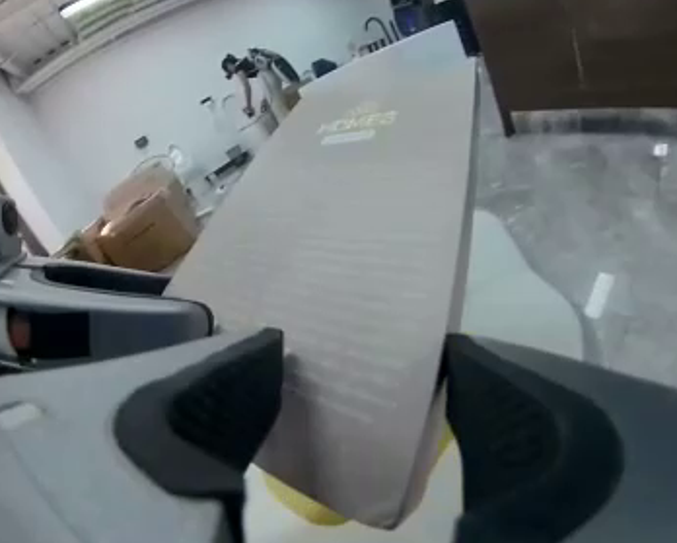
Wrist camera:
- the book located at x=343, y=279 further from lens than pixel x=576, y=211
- no
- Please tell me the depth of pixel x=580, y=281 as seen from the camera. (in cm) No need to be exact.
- 54 cm
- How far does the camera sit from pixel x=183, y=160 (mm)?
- 3205 mm
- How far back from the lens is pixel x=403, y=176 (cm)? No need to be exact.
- 12 cm
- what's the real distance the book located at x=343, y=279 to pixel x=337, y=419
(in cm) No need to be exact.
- 5 cm
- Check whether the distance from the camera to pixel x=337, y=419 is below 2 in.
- no
